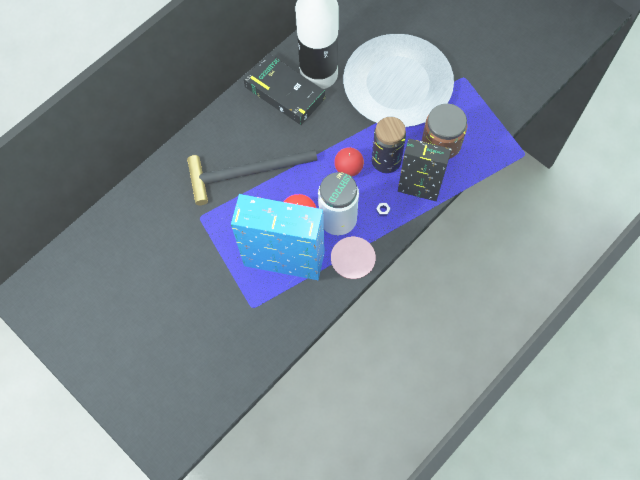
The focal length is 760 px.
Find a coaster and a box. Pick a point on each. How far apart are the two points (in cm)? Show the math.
Coaster: at (353, 257), depth ≈ 159.1 cm
Box: at (423, 169), depth ≈ 152.7 cm
Offset in the image plane ≈ 22.5 cm
Depth offset = 159.1 - 152.7 = 6.4 cm
Distance = √(offset in the image plane² + depth offset²) = √(22.5² + 6.4²) = 23.4 cm
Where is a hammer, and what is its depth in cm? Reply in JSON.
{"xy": [240, 171], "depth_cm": 164.9}
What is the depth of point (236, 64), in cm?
200.1
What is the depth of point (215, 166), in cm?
168.3
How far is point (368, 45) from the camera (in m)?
1.778
